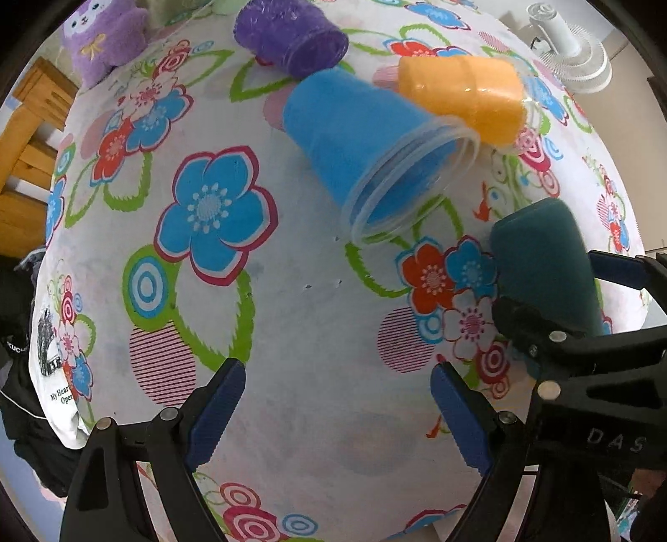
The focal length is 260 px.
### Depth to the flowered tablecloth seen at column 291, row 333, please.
about 0.140 meters

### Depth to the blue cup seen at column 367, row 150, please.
about 0.084 meters

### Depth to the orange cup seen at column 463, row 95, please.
about 0.109 meters

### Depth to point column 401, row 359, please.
about 0.139 meters

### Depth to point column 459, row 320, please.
about 0.142 meters

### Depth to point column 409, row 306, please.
about 0.142 meters

